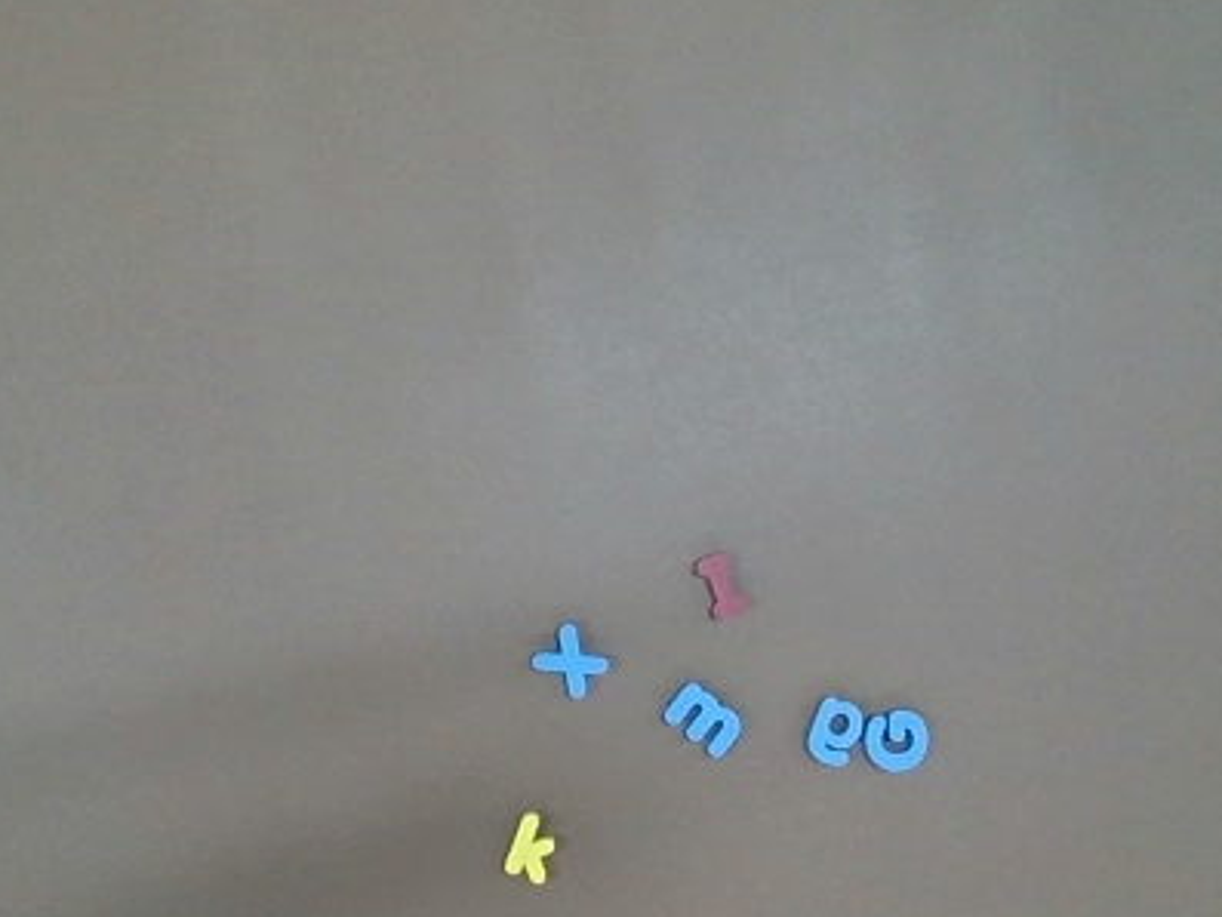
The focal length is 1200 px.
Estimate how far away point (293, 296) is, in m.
0.58
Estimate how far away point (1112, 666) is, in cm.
59.3
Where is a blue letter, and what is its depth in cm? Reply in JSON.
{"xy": [709, 724], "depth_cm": 59.6}
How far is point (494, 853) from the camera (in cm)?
61.0
